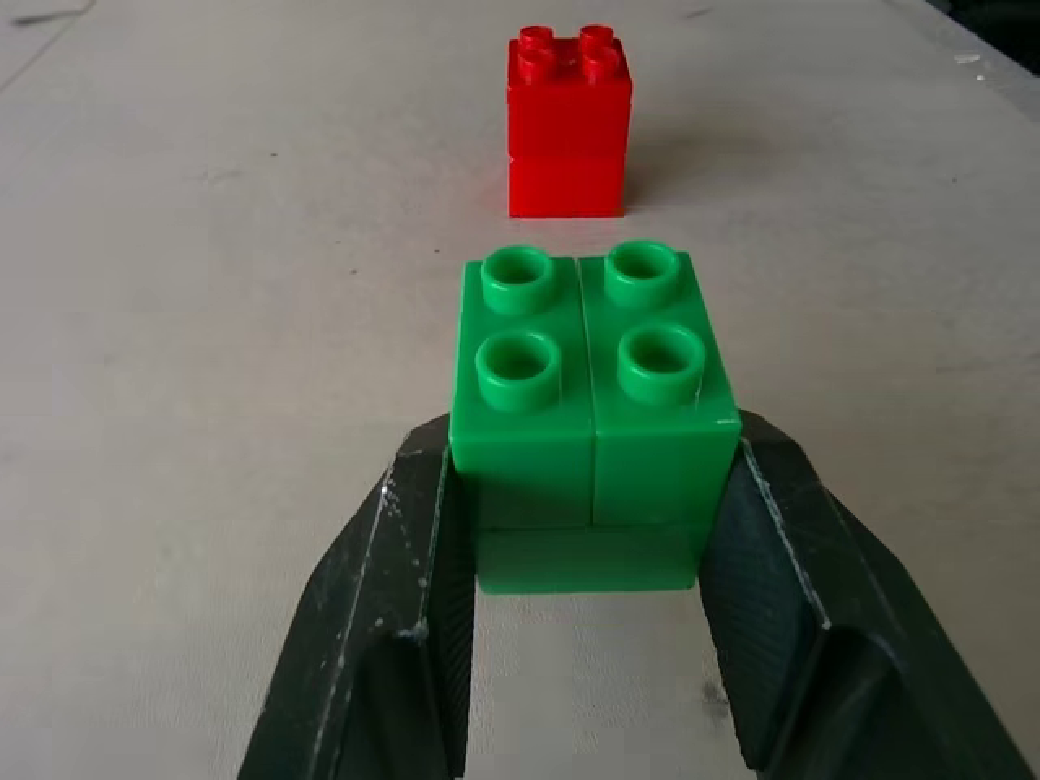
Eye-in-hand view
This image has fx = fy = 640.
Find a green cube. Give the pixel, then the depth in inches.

column 587, row 400, 2.9 in

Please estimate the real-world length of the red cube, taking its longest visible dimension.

1.9 in

